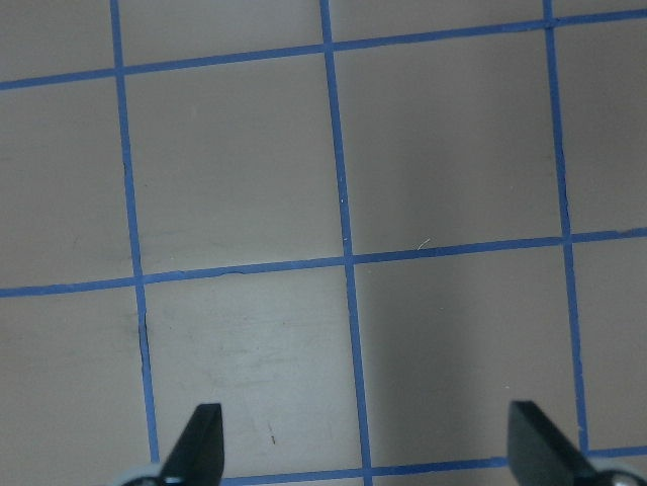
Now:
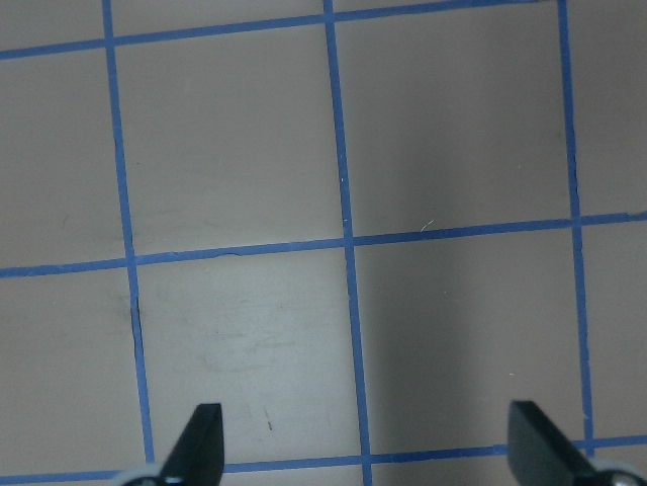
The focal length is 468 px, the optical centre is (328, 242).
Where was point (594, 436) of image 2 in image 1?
[589, 448]
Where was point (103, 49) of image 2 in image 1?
[113, 77]
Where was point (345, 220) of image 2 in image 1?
[345, 239]
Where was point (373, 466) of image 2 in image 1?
[374, 478]
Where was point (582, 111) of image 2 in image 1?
[570, 134]
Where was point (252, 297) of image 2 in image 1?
[255, 314]
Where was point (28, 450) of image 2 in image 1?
[37, 465]
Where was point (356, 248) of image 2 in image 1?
[355, 266]
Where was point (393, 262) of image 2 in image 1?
[392, 279]
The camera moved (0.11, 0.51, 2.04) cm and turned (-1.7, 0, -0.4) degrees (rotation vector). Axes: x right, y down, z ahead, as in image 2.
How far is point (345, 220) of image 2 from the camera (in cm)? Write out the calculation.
In image 1: (345, 239)
Lens distortion: small
Without the rotation = (345, 239) rotated by (1.7, 0, 0.4) degrees = (345, 225)
Shift in y = 225 - 220 = 5 px, too small to triangulate
Estimated depth: about 50.7 cm
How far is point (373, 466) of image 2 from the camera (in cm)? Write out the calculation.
In image 1: (374, 478)
Lens distortion: small
Without the rotation = (374, 478) rotated by (1.7, 0, 0.4) degrees = (372, 461)
Shift in y = 461 - 466 = -5 px, too small to triangulate
Estimated depth: about 51.4 cm
